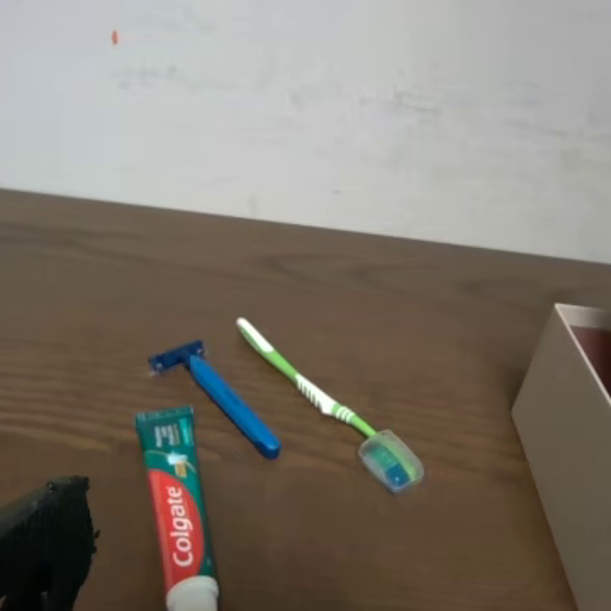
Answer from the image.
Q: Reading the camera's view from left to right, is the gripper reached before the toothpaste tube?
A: No.
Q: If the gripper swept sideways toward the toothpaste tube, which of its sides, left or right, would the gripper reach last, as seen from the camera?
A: Left.
